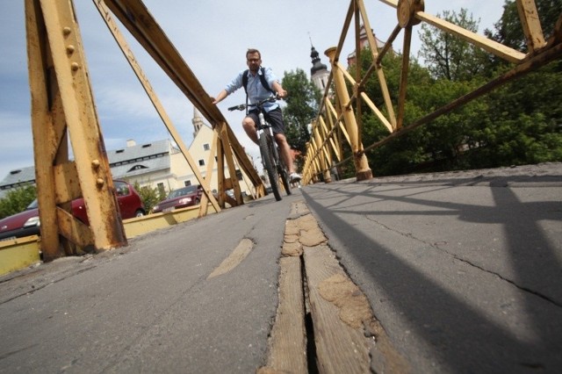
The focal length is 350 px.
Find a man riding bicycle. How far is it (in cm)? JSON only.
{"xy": [258, 93], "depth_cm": 406.8}
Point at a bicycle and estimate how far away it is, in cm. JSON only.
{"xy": [269, 148], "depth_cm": 399.3}
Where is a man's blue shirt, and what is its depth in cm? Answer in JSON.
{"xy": [255, 87], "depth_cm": 406.1}
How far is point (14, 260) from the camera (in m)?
2.793
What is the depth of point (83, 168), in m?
2.259
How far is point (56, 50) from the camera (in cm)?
224.7
